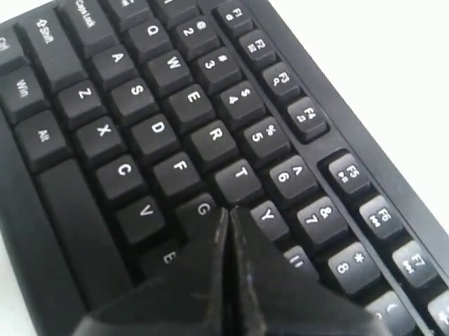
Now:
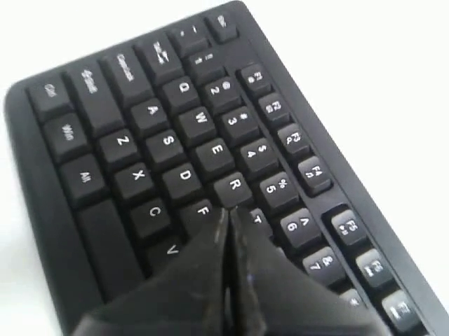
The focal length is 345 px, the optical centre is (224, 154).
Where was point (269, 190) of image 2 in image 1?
[255, 138]
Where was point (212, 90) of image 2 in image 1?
[186, 31]
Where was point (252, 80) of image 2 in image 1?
[230, 17]
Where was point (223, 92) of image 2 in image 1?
[198, 33]
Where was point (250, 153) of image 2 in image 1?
[231, 99]
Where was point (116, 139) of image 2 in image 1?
[77, 92]
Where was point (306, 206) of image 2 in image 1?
[299, 154]
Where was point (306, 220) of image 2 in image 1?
[300, 169]
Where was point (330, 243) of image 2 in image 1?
[328, 193]
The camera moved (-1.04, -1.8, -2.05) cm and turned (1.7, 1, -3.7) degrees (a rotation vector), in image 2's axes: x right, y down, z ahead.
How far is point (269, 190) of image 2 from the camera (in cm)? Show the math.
Match in image 1: (255, 138)
Lens distortion: small
Corrected for the turn = (255, 138) rotated by (-1.7, -1, 3.7) degrees = (250, 150)
Disparity in y = 150 - 190 = -40 px
Pixels from centre = 150 - 154 = -4 px
Depth = (focal length * move down - pixels from centre * move ahead) / disparity = (345 * (-1.8) - (-4) * (-2.05)) / (-40) = (-621 - 8.2) / (-40) = -629.2 / (-40) = 15.7 cm
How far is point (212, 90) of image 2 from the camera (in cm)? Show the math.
Match in image 1: (186, 31)
Lens distortion: small
Corrected for the turn = (186, 31) rotated by (-1.7, -1, 3.7) degrees = (188, 40)
Disparity in y = 40 - 90 = -50 px
Pixels from centre = 40 - 154 = -114 px
Depth = (focal length * move down - pixels from centre * move ahead) / disparity = (345 * (-1.8) - (-114) * (-2.05)) / (-50) = (-621 - 233.7) / (-50) = -854.7 / (-50) = 17.1 cm
